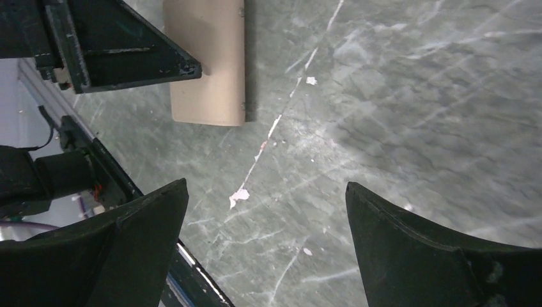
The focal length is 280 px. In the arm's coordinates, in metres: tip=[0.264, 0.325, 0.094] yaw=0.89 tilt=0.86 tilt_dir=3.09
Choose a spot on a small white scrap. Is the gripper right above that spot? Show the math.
Small white scrap: pixel (241, 195)
Spot straight below the gripper: (326, 159)
Gap right in the image ≈ -0.087 m
Gap up in the image ≈ -0.047 m
Image right, in the arm's axes = (cos(yaw), sin(yaw)) = (cos(0.89), sin(0.89)) = (0.629, 0.777)
Image up, in the arm's axes = (-sin(yaw), cos(yaw)) = (-0.777, 0.629)
Move = gap right · image right + gap up · image up = -0.087 · (0.629, 0.777) + (-0.047) · (-0.777, 0.629) = (-0.018, -0.097) m
Target = tip + move = (0.264, 0.325) + (-0.018, -0.097) = (0.246, 0.228) m
Distance to move = √((-0.018)² + (-0.097)²) = 0.099 m
Lined up (within 0.02 m)? 0.099 ≥ 0.02, so no
